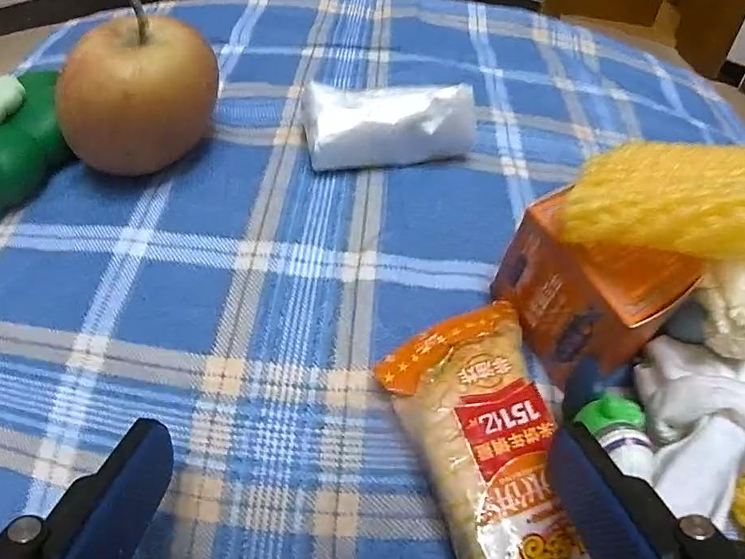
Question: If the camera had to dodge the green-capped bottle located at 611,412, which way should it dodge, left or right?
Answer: left

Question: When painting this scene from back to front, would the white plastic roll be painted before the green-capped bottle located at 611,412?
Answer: yes

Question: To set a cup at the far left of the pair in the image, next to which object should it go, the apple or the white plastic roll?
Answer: the apple

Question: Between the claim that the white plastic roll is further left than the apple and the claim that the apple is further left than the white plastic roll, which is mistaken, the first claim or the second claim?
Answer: the first claim

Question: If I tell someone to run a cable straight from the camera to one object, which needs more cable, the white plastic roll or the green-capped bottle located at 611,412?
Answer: the white plastic roll

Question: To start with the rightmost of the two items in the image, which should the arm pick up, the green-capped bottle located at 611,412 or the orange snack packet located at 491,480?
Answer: the green-capped bottle

